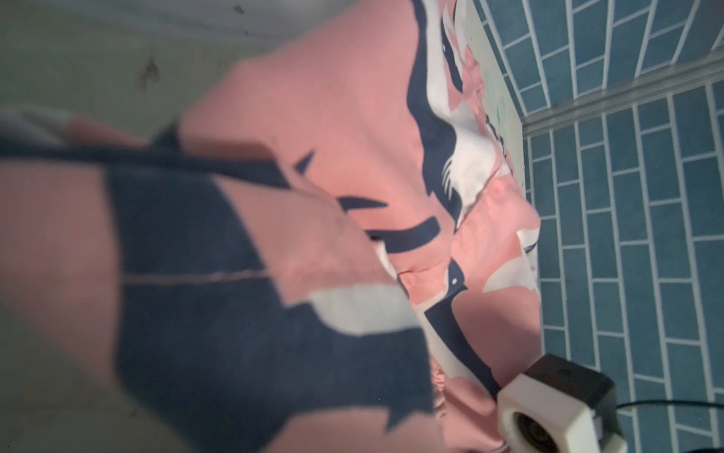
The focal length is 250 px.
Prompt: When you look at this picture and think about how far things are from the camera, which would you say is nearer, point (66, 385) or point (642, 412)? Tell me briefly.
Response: Point (66, 385), I think.

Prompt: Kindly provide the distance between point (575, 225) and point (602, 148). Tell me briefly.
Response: About 14.3 cm.

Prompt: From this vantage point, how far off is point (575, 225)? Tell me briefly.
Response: 50.6 cm, roughly.

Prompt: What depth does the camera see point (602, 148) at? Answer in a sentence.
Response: It's 48.5 cm away.

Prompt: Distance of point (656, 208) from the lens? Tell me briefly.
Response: About 43.8 cm.

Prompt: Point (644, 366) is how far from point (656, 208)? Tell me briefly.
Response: ~25.6 cm

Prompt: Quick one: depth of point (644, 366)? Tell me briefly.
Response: Close to 43.5 cm.

